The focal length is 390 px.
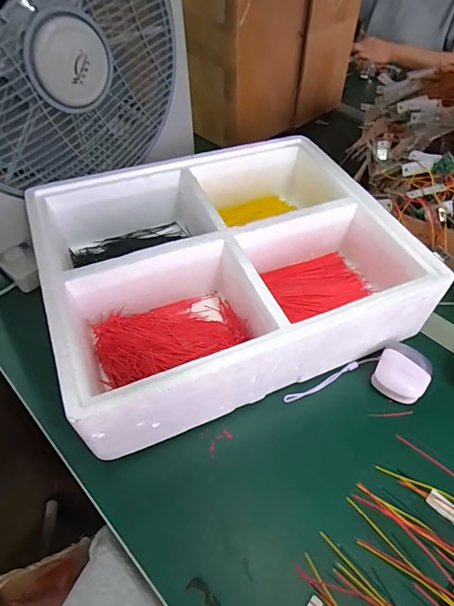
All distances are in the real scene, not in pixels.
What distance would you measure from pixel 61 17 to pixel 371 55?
0.92 m

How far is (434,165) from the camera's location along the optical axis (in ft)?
1.67

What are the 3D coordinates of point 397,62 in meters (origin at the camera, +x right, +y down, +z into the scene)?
(0.461, -0.648, 1.025)

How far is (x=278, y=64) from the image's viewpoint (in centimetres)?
69.0

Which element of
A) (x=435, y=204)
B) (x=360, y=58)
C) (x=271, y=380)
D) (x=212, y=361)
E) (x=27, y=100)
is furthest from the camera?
(x=360, y=58)

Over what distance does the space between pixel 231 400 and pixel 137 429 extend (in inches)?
3.71

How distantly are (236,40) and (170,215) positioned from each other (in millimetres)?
305

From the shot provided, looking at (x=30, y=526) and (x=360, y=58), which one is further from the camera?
(x=360, y=58)

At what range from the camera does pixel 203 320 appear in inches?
17.94

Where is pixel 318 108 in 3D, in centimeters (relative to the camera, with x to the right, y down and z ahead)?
(20.0, -42.0, 83.2)

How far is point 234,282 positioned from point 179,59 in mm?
334

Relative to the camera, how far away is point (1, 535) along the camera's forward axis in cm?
64.3

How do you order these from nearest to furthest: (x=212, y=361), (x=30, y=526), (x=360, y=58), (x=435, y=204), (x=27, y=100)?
(x=212, y=361) → (x=27, y=100) → (x=435, y=204) → (x=30, y=526) → (x=360, y=58)

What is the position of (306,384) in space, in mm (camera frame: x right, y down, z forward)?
(90, 92, 431)

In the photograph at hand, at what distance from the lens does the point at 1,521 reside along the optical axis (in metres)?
0.66

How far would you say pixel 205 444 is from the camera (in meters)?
0.40

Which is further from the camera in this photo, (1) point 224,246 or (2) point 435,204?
(2) point 435,204

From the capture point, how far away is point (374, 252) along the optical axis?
480 mm

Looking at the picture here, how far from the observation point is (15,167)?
1.553 feet

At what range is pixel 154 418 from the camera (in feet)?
1.11

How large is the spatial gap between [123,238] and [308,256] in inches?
10.23

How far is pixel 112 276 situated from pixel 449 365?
394 millimetres

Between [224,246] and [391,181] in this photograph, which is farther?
[391,181]
